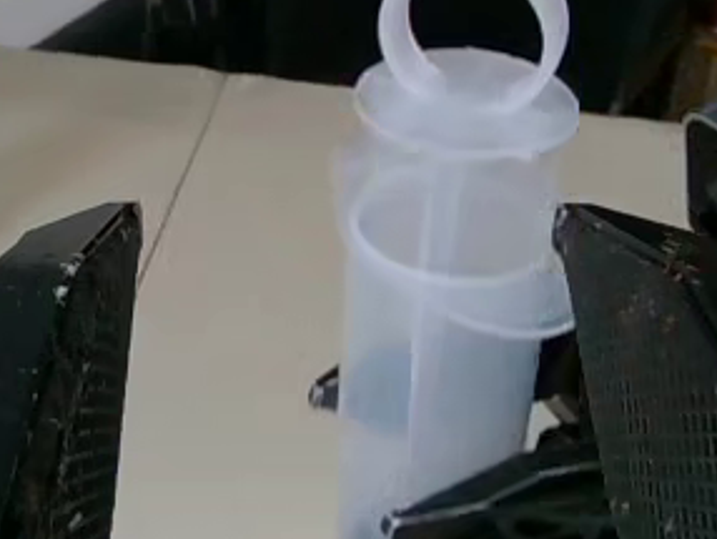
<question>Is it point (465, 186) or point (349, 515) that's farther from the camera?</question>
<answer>The farther one is point (349, 515).</answer>
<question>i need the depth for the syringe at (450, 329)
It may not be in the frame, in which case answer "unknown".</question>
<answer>0.190 metres.</answer>
